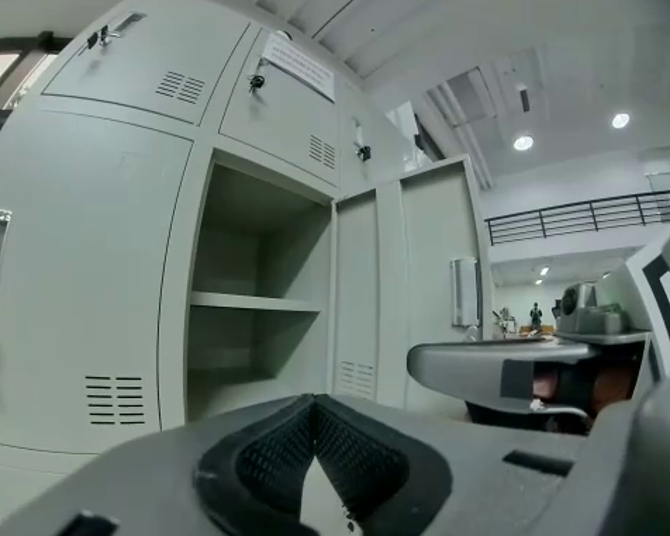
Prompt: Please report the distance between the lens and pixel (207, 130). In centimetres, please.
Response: Roughly 26 centimetres

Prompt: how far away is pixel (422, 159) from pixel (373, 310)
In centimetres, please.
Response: Roughly 95 centimetres

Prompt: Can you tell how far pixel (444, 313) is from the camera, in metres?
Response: Roughly 0.28 metres

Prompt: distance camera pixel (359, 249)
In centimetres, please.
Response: Roughly 39 centimetres

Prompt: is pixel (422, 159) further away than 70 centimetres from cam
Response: Yes

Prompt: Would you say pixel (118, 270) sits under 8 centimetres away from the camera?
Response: No

